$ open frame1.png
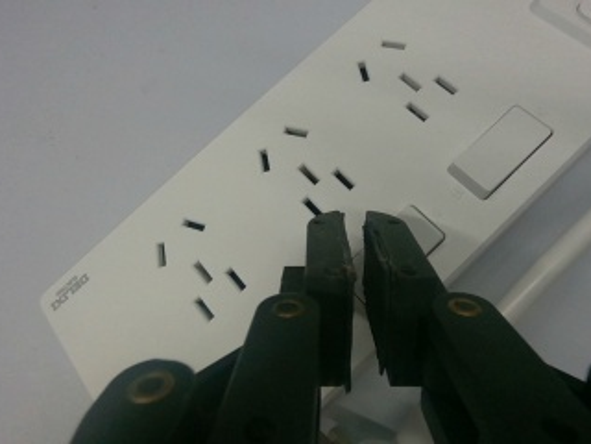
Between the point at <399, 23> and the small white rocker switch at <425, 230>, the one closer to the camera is the small white rocker switch at <425, 230>.
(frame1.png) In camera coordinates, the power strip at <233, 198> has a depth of 12.8 cm.
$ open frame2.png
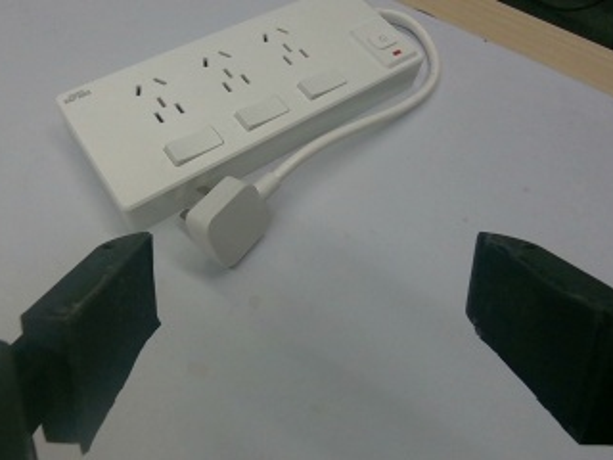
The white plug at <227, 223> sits 19.4 cm from the camera.
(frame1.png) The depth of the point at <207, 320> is 11.8 cm.
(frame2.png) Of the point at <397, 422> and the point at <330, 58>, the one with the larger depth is the point at <330, 58>.
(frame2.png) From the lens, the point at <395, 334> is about 21.5 cm away.
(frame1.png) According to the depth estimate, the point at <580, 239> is 10.5 cm from the camera.
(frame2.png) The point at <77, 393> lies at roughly 6.4 cm from the camera.
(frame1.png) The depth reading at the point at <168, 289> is 12.4 cm.
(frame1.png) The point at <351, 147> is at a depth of 12.3 cm.
